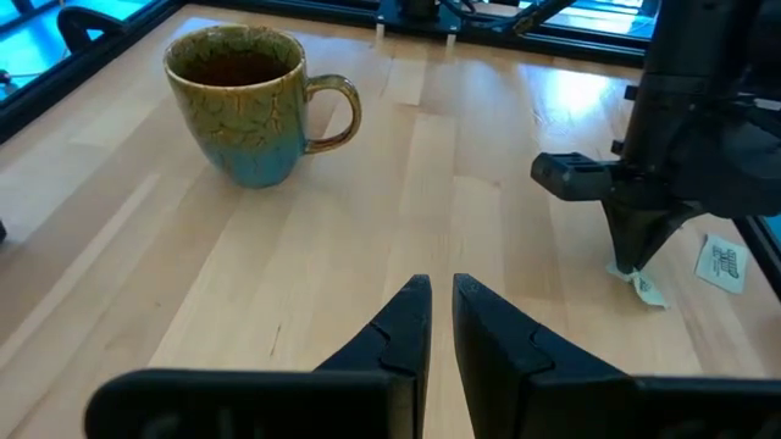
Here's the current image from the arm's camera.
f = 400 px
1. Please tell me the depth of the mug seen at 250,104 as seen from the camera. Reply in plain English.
From the lens, the mug seen at 250,104 is about 10.9in away.
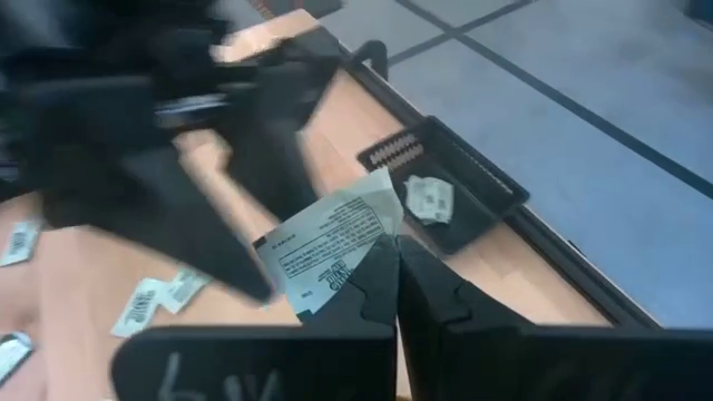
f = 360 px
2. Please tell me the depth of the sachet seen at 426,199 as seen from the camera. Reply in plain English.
From the lens, the sachet seen at 426,199 is about 16.2in away.
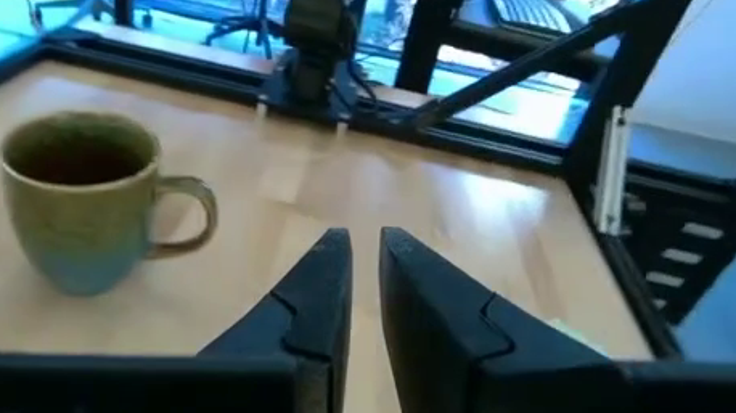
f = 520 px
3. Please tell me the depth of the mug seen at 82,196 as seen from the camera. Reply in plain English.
From the lens, the mug seen at 82,196 is about 12.3in away.
